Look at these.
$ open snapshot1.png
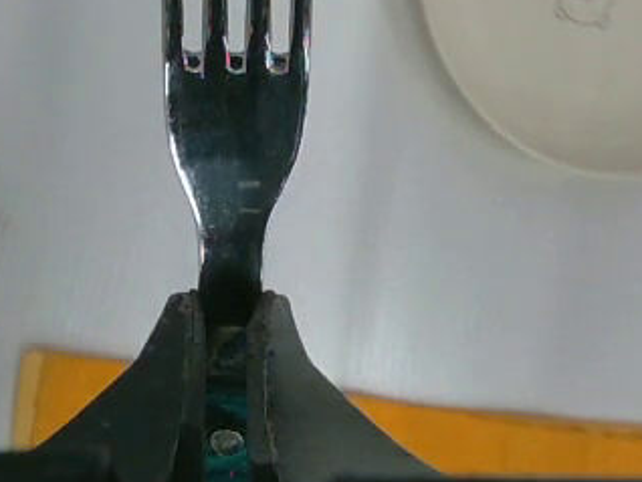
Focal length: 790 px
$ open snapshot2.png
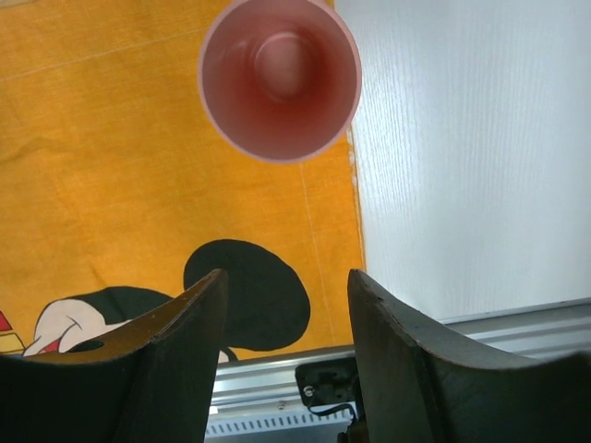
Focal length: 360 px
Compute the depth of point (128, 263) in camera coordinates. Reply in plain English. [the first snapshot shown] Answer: Its depth is about 34.6 cm.
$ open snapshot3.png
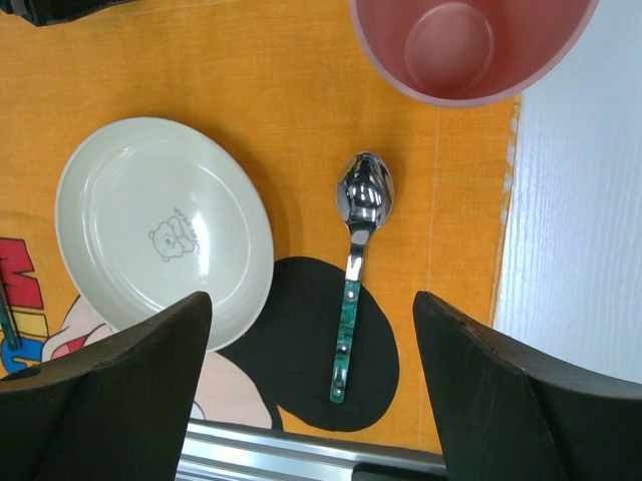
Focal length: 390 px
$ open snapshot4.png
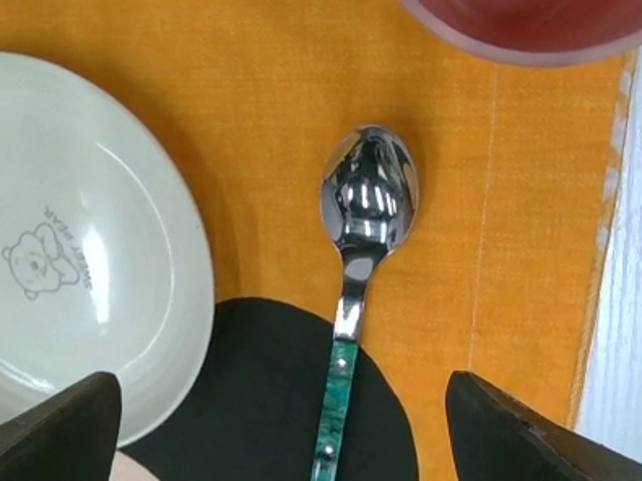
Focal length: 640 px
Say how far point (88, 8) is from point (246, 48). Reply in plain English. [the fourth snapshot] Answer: ~7.4 cm
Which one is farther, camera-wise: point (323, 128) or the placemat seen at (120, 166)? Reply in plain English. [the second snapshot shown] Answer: Probably the placemat seen at (120, 166).
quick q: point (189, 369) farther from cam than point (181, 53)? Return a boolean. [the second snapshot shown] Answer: false
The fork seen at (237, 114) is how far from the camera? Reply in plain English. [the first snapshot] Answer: About 12.6 cm.
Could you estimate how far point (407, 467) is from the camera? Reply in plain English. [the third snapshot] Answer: The depth is 34.5 cm.
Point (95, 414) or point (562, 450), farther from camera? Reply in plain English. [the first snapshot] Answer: The farther one is point (562, 450).
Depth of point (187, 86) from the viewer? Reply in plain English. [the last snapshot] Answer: Close to 28.5 cm.
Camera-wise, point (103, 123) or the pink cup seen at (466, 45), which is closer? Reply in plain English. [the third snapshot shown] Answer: The pink cup seen at (466, 45) is closer.
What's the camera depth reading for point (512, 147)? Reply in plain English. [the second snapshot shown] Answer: 33.5 cm or so.
